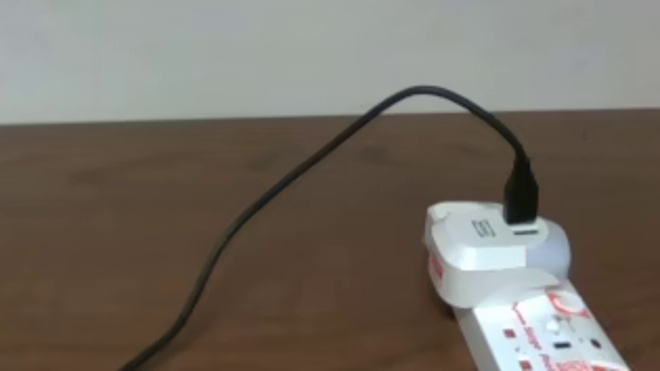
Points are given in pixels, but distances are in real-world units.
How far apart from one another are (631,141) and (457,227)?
31.6cm

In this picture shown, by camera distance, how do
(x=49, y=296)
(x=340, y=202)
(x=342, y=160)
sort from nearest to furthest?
(x=49, y=296) → (x=340, y=202) → (x=342, y=160)

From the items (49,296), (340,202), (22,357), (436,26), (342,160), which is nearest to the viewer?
(22,357)

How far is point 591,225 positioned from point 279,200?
22.0 cm

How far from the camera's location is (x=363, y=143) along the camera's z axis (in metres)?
0.583

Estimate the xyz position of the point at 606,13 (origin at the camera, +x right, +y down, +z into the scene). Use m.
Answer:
(0.246, -0.153, 0.613)

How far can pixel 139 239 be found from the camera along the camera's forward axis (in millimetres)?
447

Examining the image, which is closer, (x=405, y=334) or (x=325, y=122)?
(x=405, y=334)

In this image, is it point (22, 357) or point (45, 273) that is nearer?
point (22, 357)

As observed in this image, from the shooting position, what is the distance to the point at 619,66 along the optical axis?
64.0cm

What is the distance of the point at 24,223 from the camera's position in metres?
0.464

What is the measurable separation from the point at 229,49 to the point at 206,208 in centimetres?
17.2

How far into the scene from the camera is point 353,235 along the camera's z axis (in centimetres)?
45.5

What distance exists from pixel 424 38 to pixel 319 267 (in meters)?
0.273

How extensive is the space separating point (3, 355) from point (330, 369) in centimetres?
17.2

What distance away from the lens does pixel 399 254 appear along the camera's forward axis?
0.435 metres

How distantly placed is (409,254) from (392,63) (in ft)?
0.772

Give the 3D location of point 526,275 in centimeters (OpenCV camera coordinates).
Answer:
(9.9, 4.6, 34.3)

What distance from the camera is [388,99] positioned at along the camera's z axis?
0.592 metres

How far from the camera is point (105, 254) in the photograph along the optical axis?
43.1 cm

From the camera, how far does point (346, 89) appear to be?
622 millimetres

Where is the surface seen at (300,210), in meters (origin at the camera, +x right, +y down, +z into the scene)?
(-0.021, 0.018, 0.482)

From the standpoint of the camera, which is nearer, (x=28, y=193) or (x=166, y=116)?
(x=28, y=193)
